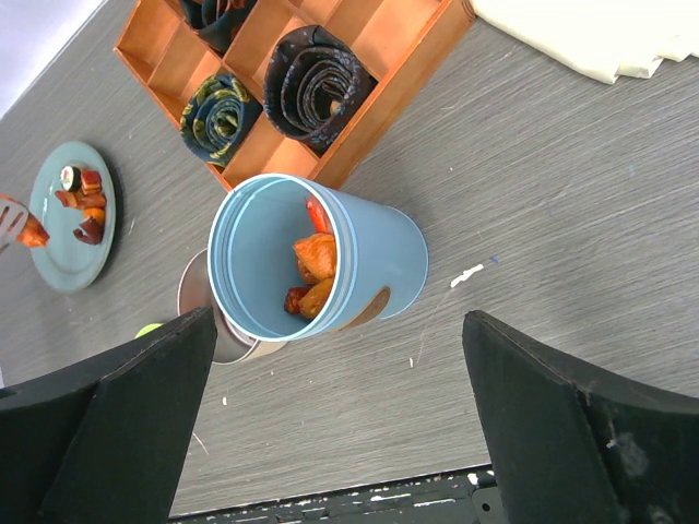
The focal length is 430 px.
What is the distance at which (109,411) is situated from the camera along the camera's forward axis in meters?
0.085

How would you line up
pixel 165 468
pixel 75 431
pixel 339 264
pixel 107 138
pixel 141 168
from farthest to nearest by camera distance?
1. pixel 107 138
2. pixel 141 168
3. pixel 339 264
4. pixel 165 468
5. pixel 75 431

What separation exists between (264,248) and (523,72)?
9.76 inches

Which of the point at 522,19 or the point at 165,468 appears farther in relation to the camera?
the point at 522,19

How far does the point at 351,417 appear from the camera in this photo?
0.412 meters

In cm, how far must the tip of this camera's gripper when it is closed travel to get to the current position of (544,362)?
7.3

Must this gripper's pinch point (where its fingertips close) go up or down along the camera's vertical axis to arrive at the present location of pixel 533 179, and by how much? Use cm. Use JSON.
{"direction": "up", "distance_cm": 8.6}

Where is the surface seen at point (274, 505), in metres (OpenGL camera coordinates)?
(-0.074, -0.256, -0.455)

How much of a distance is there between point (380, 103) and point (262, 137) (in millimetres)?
132

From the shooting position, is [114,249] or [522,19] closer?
[522,19]

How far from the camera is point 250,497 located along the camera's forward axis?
18.55 inches

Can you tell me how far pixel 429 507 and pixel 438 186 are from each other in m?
0.280

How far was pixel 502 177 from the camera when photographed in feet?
1.136

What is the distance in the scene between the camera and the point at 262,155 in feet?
1.462

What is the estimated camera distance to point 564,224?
324mm

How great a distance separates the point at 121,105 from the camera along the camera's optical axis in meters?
0.588

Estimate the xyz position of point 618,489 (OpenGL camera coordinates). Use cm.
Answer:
(4.2, -3.4, -6.5)

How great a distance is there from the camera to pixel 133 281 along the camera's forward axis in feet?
1.876

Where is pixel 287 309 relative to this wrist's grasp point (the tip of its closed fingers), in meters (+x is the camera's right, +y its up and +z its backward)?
(-0.040, -0.015, -0.178)

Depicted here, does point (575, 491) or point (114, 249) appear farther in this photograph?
point (114, 249)

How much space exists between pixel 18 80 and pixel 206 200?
1.632ft

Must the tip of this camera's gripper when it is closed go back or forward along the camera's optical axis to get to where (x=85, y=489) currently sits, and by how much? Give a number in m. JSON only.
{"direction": "back", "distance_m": 0.071}

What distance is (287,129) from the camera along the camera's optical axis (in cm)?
37.3

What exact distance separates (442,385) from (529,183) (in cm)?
18.1

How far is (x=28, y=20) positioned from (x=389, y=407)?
2.463ft

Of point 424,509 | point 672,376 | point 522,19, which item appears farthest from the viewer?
point 424,509

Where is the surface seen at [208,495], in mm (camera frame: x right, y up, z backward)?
(-160, -270, -502)
